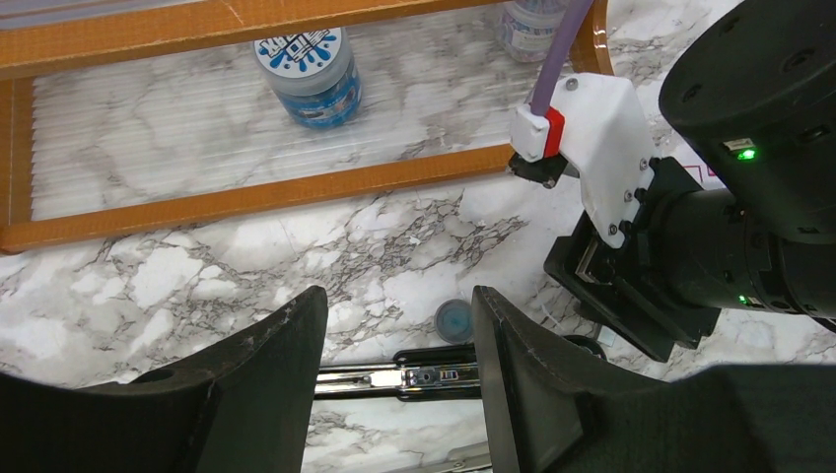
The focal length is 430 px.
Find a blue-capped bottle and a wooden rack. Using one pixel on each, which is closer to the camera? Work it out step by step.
Blue-capped bottle: at (306, 61), depth ≈ 28.0 cm
Wooden rack: at (41, 49), depth ≈ 19.9 cm
Comparison: 19.9 < 28.0
Answer: wooden rack
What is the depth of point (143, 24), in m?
0.201
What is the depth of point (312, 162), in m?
0.351
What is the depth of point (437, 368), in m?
0.296
